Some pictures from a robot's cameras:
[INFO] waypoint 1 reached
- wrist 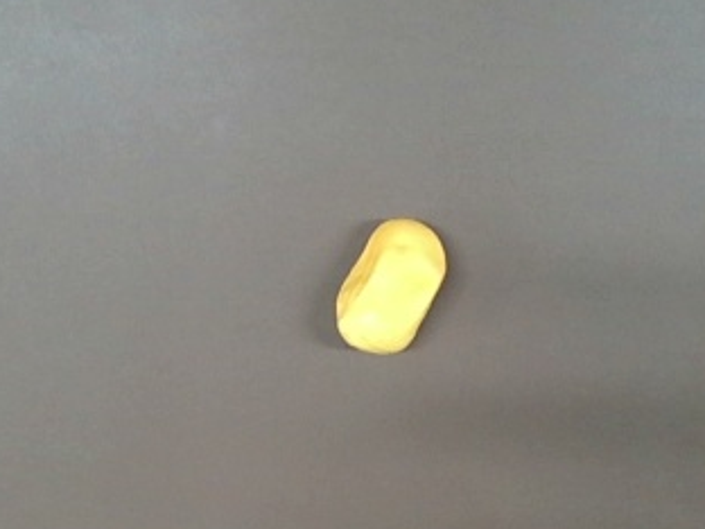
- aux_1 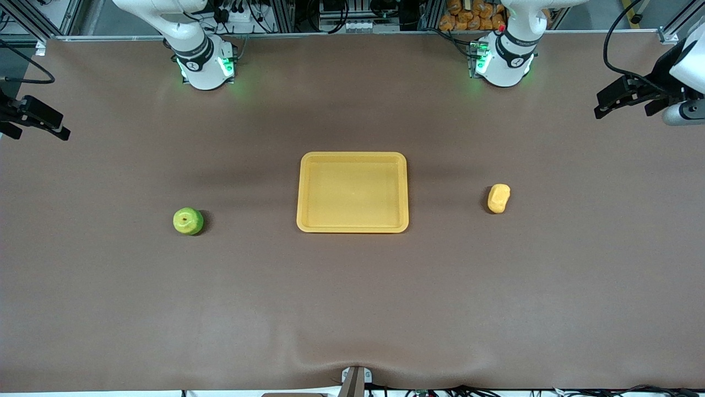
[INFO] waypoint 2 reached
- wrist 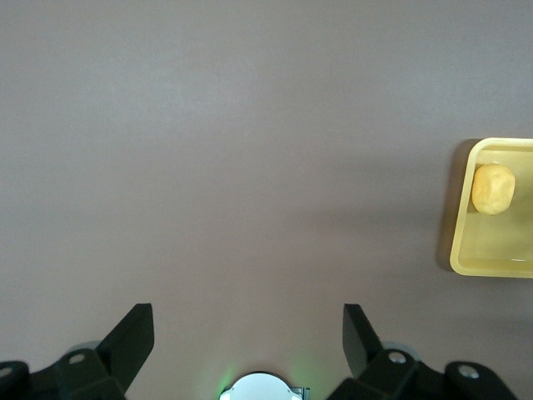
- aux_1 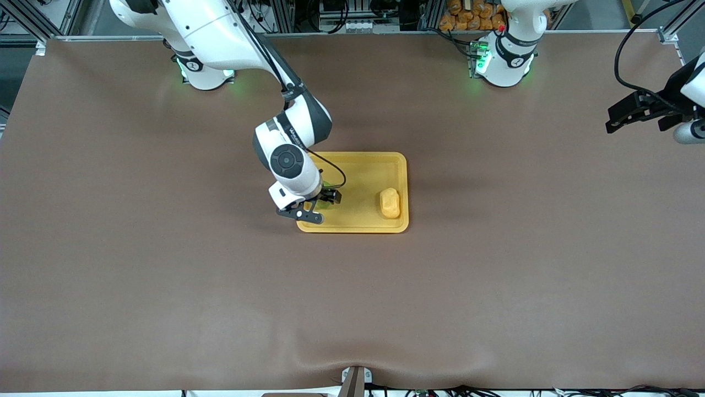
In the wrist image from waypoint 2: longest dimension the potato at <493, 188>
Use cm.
8.8 cm.
